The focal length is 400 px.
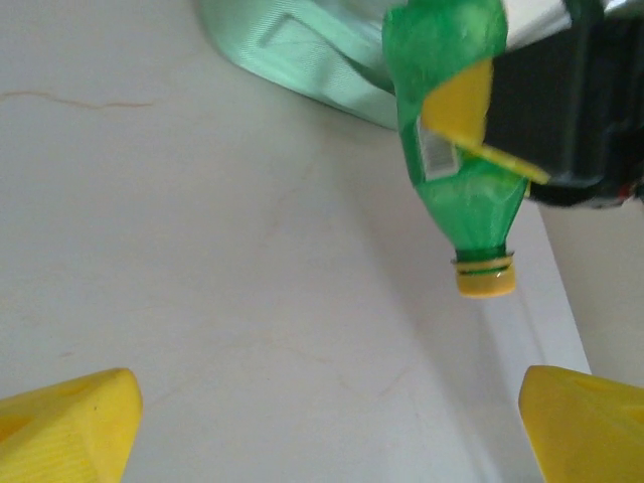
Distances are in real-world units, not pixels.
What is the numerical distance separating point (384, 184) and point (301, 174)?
0.105 meters

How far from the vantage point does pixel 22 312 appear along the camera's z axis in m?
0.169

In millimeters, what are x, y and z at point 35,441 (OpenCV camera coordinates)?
(-46, 32, 63)

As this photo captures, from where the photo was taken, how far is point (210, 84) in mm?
275

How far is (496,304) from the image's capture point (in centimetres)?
46.0

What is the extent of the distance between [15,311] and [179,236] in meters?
0.083

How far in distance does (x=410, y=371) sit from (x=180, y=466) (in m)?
0.194

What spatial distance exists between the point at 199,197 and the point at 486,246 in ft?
0.551

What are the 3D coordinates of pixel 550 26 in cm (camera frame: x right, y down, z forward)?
(40.0, -37.5, 68.6)

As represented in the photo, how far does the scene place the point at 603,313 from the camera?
2.101 ft

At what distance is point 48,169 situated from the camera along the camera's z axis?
0.630 feet

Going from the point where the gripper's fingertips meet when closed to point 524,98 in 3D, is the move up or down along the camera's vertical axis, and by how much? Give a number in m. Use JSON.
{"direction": "up", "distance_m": 0.091}

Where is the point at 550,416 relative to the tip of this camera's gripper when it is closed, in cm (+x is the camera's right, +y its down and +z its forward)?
(4.6, 0.2, -1.2)

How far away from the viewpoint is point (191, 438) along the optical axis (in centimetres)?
19.9

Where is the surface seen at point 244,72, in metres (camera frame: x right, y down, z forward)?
(-0.060, -0.128, 0.300)

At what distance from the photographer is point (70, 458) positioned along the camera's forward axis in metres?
0.071

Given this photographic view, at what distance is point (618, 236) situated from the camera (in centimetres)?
63.1

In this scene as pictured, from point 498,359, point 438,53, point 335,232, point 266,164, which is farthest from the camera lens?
point 498,359

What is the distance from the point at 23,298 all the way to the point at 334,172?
0.232 m

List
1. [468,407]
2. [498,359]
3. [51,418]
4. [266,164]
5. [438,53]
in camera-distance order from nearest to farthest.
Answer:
[51,418] → [438,53] → [266,164] → [468,407] → [498,359]

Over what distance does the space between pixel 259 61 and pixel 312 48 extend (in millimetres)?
42

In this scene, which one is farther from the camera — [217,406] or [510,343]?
[510,343]

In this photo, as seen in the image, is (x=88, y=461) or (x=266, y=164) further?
(x=266, y=164)

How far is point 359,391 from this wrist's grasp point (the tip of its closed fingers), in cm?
20.4

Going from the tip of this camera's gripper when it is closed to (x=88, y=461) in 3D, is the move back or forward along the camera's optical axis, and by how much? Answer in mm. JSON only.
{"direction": "back", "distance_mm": 18}

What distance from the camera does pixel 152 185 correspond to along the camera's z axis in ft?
0.738

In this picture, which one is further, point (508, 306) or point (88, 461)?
point (508, 306)
